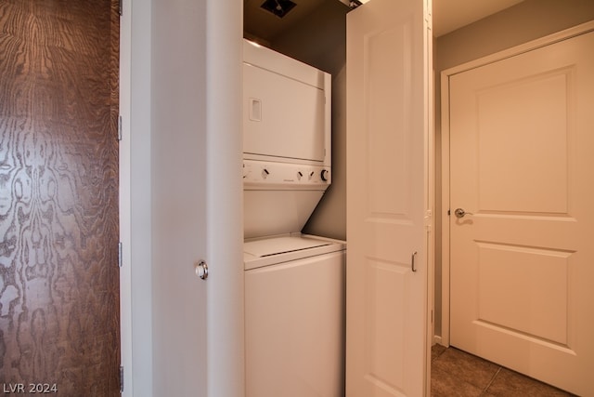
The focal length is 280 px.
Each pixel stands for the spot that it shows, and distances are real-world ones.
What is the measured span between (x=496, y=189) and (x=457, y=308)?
1.03m

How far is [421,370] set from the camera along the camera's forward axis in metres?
1.27

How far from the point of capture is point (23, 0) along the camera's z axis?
4.05 ft

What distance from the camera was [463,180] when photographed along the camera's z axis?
230 centimetres

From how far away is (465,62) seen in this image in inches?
89.6

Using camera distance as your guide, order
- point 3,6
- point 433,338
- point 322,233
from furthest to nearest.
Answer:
point 433,338 → point 322,233 → point 3,6

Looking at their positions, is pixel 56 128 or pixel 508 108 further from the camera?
pixel 508 108

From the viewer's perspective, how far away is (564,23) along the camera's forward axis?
5.96 feet

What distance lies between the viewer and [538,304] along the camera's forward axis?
1962mm

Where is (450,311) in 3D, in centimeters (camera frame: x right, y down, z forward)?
(132, 97, 239)

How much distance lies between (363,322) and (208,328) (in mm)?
897

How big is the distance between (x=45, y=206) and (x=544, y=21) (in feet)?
10.3

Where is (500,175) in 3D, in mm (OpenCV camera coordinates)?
(1544, -176, 2115)

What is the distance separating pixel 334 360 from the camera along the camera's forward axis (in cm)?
160

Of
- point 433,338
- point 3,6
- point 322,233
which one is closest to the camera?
point 3,6

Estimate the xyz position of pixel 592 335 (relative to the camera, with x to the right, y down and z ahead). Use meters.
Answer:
(1.85, 0.85, 1.74)

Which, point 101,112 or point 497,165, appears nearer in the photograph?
point 101,112

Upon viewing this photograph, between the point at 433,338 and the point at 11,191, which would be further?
the point at 433,338

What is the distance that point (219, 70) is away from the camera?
3.05ft

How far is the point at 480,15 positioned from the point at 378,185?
177 centimetres

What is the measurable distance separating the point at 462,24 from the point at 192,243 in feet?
8.55

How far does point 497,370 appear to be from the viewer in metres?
2.10

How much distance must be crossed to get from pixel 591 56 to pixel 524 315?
5.78ft
